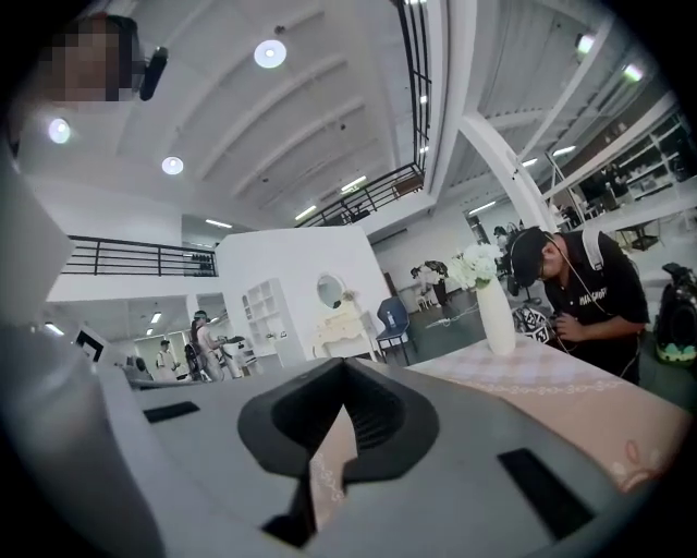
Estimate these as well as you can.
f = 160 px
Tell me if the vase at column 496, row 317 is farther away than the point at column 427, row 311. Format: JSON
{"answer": false}
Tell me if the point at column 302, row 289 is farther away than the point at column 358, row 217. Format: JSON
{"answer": false}
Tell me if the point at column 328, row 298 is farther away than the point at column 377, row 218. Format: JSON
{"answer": false}
